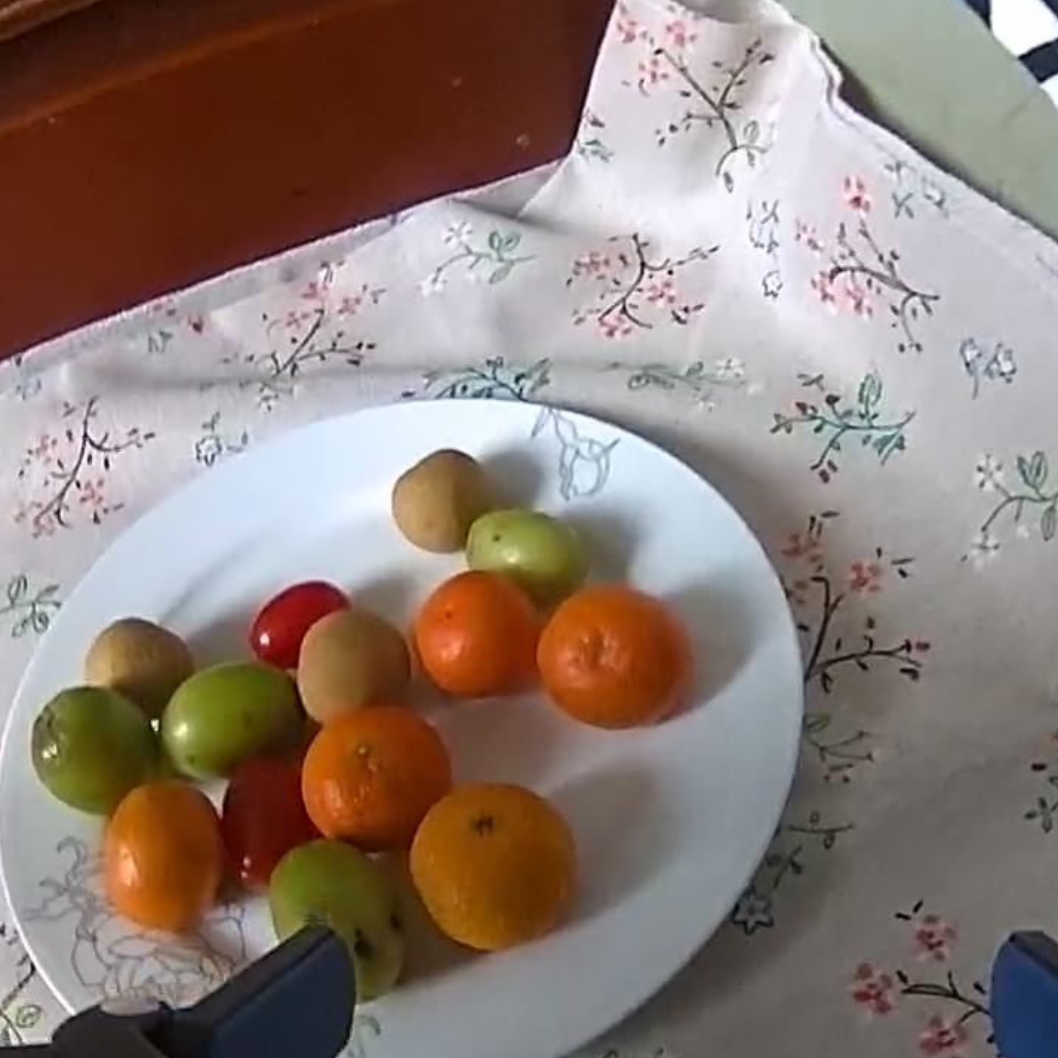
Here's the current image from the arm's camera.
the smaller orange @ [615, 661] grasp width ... 0.034 m
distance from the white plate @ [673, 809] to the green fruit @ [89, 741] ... 0.135 m
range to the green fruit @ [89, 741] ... 0.230 m
